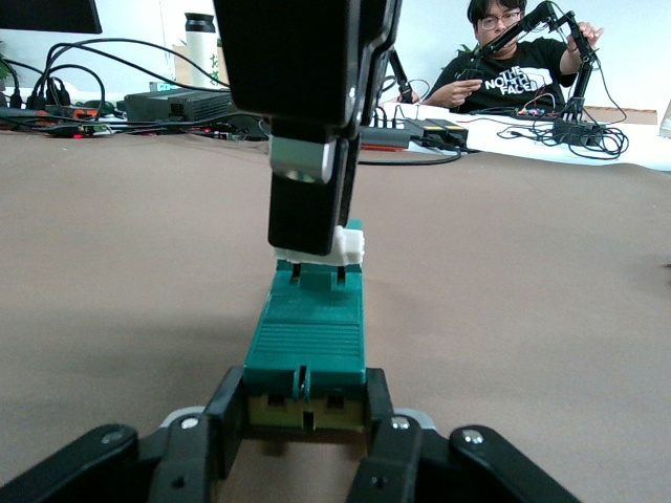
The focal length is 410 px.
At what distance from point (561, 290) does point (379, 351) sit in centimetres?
13.9

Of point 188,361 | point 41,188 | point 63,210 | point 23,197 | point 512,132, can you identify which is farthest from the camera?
point 512,132

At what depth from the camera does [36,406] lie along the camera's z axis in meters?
0.156

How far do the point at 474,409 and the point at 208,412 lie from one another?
0.105 metres

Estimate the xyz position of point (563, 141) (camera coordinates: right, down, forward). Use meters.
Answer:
(0.444, -0.225, 0.796)

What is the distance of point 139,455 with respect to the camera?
0.357 feet

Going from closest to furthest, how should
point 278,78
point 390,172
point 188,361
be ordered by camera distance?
point 278,78, point 188,361, point 390,172

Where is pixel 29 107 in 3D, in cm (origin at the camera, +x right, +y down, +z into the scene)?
(-52.3, -25.2, 68.2)

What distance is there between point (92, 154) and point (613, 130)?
962mm

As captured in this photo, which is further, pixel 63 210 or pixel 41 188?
pixel 41 188

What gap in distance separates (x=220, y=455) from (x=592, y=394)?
15.5 cm

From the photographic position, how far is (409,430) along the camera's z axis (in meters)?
0.114

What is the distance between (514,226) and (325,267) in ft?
0.757

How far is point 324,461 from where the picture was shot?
0.461ft

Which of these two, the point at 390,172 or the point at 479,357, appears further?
the point at 390,172

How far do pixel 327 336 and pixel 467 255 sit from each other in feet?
0.580

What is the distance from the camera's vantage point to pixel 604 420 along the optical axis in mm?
162

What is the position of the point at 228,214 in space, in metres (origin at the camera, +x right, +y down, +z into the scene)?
(-0.096, -0.036, 0.352)

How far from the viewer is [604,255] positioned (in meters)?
0.308

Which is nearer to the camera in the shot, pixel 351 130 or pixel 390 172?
pixel 351 130

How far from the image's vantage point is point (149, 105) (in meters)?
0.688

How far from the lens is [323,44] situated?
11.1 cm

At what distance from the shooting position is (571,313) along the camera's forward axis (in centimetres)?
23.3
